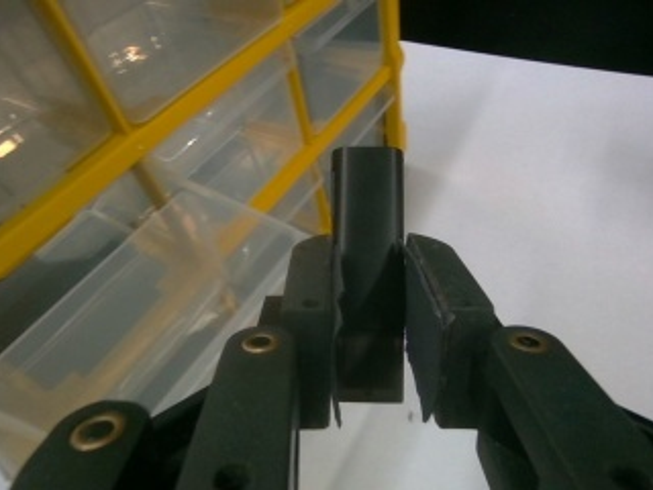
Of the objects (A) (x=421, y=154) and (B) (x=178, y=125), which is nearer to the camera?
(B) (x=178, y=125)

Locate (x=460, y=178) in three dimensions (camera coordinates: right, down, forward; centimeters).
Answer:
(13.8, -6.9, 45.8)

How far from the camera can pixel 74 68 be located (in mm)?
178

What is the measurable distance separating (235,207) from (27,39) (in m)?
0.098

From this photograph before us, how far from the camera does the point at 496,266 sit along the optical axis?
386 mm

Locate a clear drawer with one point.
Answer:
(129, 307)

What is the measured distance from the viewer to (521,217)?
0.417 meters

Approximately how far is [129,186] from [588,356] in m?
0.332

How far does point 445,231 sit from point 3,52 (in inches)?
13.76

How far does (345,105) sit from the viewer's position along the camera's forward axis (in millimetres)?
355

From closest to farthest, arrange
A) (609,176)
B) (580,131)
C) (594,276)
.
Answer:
1. (594,276)
2. (609,176)
3. (580,131)

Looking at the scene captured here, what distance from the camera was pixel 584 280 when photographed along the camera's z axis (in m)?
0.367

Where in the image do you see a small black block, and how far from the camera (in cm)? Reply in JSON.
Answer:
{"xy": [366, 205], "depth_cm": 9.7}

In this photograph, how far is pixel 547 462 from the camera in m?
0.051

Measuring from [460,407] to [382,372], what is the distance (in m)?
0.018

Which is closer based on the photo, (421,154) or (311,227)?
(311,227)

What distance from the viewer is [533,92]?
0.532 metres

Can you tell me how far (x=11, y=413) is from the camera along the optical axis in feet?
0.540

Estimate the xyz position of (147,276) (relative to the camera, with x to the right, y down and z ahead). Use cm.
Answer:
(-8.1, 1.4, 20.1)
